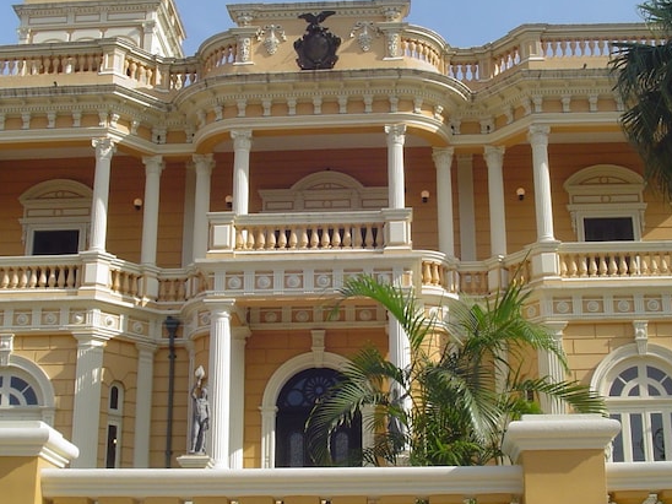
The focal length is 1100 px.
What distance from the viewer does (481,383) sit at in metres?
10.1

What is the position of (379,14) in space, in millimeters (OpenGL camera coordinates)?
(838, 4578, -21210)

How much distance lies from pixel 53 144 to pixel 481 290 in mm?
8761

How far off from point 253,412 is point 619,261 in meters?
7.23

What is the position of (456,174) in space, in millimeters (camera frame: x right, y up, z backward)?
(2431, 1555, -22148)

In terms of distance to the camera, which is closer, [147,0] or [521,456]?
[521,456]

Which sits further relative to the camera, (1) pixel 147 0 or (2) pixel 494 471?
(1) pixel 147 0

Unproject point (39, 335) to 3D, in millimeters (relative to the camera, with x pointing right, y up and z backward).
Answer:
(-5417, -1525, -20085)

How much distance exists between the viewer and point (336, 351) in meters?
20.5

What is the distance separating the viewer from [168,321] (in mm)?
20778

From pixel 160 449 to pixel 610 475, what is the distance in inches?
615

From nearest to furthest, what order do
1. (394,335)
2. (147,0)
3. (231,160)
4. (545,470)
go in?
(545,470) < (394,335) < (231,160) < (147,0)

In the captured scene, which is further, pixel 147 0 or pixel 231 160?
pixel 147 0

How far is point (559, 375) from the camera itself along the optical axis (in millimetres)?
18968

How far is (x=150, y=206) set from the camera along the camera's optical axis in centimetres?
2143

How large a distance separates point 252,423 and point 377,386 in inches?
360

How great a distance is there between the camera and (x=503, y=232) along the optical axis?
20.8m

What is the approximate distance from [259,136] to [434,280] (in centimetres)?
442

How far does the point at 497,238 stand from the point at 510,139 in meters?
1.98

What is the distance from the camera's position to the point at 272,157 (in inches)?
881

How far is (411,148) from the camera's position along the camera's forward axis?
22340 mm

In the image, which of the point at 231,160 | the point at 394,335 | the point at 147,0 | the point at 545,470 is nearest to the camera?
the point at 545,470

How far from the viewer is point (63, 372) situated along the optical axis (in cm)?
1987
